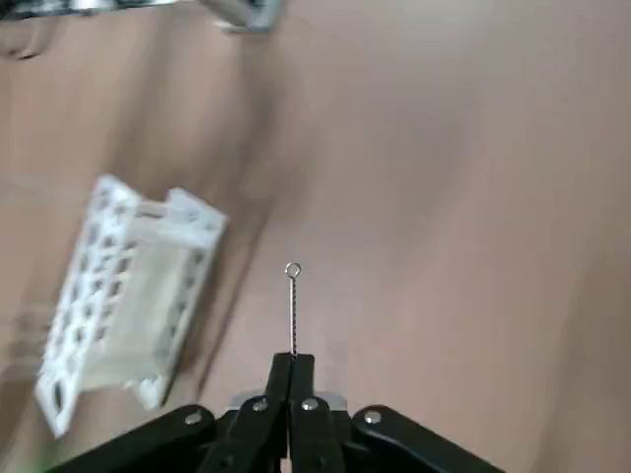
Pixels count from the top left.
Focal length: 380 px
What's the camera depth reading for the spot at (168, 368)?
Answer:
about 14.7 in
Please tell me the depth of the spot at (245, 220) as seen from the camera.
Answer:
about 13.7 in
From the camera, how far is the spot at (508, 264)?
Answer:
about 8.6 in
